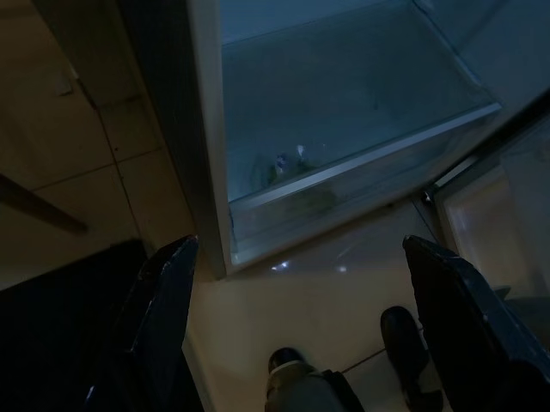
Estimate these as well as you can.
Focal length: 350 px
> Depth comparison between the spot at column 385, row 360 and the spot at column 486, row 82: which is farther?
The spot at column 385, row 360.
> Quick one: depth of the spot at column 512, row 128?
52.7 centimetres.
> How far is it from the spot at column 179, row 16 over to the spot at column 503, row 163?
57.0 centimetres.
